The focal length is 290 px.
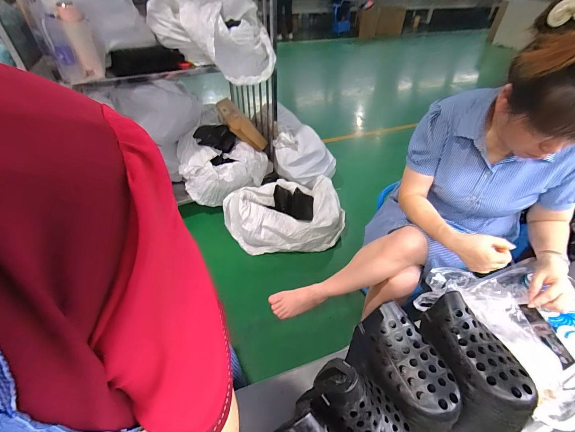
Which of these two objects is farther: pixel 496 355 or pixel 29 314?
pixel 496 355

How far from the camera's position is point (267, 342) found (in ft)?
4.206

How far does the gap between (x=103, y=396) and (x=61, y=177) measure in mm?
131

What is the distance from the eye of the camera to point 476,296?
1.851 ft

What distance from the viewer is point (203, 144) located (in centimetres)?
164.3

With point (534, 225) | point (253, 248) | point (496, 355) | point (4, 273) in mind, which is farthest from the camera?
point (253, 248)

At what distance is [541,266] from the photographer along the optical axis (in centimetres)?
63.2

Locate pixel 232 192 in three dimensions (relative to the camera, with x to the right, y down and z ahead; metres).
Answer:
(-0.310, -0.135, 1.641)

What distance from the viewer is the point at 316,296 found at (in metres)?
0.850

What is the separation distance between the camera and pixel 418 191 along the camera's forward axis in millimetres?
753

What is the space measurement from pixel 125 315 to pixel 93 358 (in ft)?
0.087

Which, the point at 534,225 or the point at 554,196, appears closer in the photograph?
the point at 554,196

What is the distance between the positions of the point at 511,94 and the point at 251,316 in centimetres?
123.6

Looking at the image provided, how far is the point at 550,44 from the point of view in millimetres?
439

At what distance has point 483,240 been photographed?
0.602 m

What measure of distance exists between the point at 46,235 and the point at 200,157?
157.4 centimetres

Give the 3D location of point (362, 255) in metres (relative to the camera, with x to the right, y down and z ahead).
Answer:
(0.202, 0.106, 0.783)

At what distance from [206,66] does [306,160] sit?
2.299 feet

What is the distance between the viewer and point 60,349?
0.144 meters

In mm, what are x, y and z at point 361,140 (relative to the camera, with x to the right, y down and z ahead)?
(625, -638, 2472)

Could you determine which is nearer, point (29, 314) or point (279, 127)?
point (29, 314)

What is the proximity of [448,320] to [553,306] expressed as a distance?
0.356 metres

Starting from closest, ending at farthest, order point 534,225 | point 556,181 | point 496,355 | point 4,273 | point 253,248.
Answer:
point 4,273 < point 496,355 < point 556,181 < point 534,225 < point 253,248
